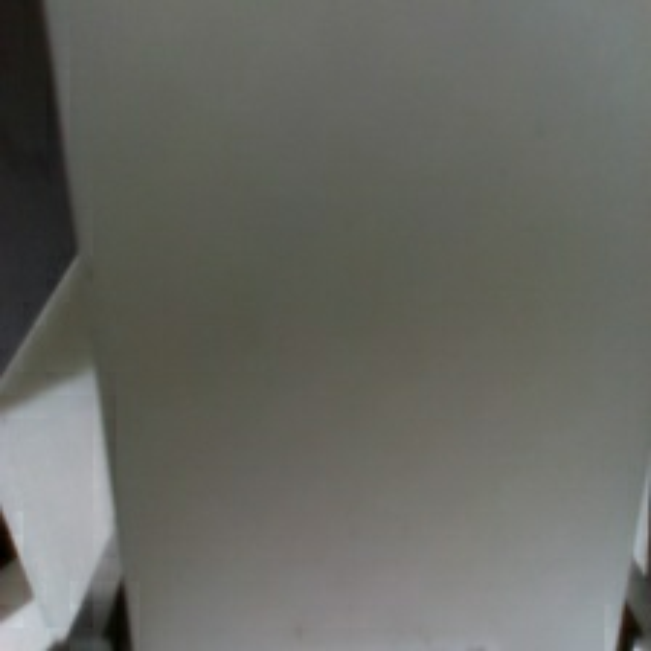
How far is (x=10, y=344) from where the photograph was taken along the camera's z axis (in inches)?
7.42

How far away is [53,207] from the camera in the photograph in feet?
0.656

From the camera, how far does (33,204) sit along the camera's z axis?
199mm

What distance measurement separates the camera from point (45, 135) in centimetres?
19.3

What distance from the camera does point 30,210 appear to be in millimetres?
199

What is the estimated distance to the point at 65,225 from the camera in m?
0.202
